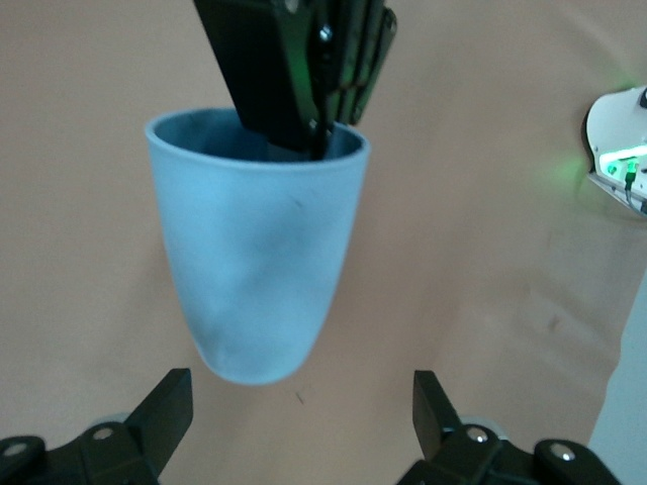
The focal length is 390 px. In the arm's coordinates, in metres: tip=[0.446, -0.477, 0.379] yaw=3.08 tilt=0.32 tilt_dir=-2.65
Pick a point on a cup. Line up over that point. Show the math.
Cup: at (257, 226)
Where the gripper would land: (244, 314)
Error right in the picture ≈ -0.022 m (measured in the arm's xy plane; from this camera angle, the point appears right of the landing spot)
Error up in the picture ≈ 0.066 m
Picture right, in the arm's axes = (cos(yaw), sin(yaw)) = (cos(3.08), sin(3.08)) = (-0.998, 0.062)
Picture up, in the arm's axes = (-sin(yaw), cos(yaw)) = (-0.062, -0.998)
Move = error right × picture right + error up × picture up = -0.022 × (-0.998, 0.062) + 0.066 × (-0.062, -0.998) = (0.018, -0.067) m
Target = tip + move = (0.446, -0.477) + (0.018, -0.067) = (0.464, -0.544) m
Length of the move = √(0.018² + (-0.067)²) = 0.069 m
Lined up before the move (within 0.02 m)? 0.069 ≥ 0.02, so no
